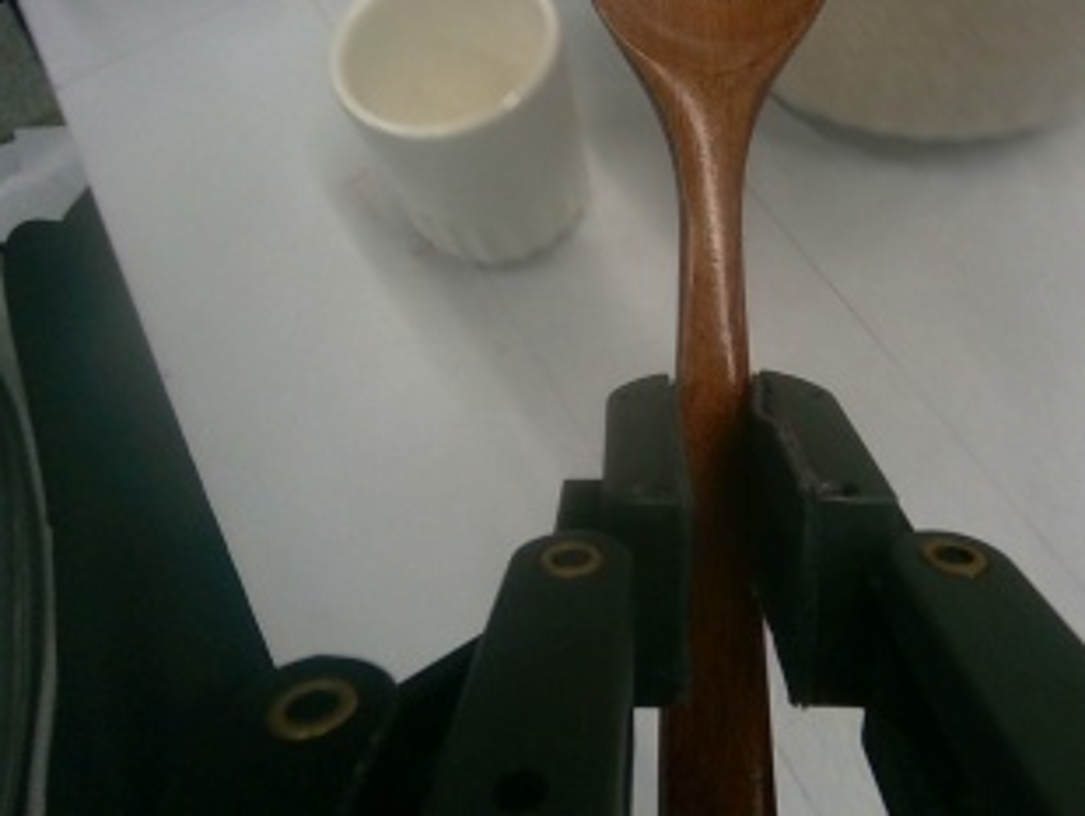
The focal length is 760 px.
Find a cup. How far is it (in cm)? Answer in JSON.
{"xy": [449, 54], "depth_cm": 23.3}
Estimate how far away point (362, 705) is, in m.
0.057
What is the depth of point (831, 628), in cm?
7.4
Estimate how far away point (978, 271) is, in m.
0.241
